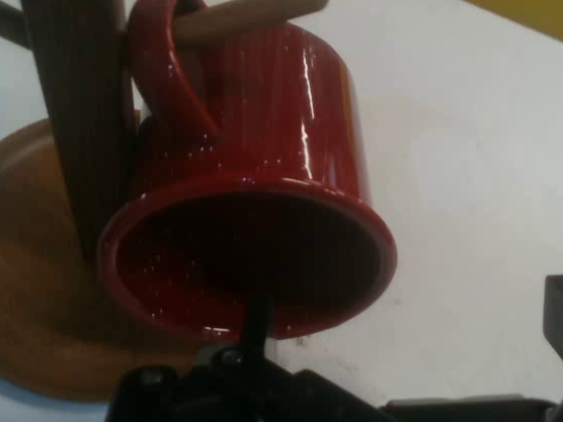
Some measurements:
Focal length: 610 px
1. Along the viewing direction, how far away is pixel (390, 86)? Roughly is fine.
0.39 meters
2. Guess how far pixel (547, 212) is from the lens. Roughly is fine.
0.35 meters
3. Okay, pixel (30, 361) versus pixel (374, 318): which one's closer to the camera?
Pixel (30, 361)
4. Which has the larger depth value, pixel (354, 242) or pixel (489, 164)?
Pixel (489, 164)
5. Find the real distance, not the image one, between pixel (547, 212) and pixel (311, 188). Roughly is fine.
0.23 meters
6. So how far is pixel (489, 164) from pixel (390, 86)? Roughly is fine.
0.08 meters
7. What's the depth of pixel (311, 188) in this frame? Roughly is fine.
0.18 meters
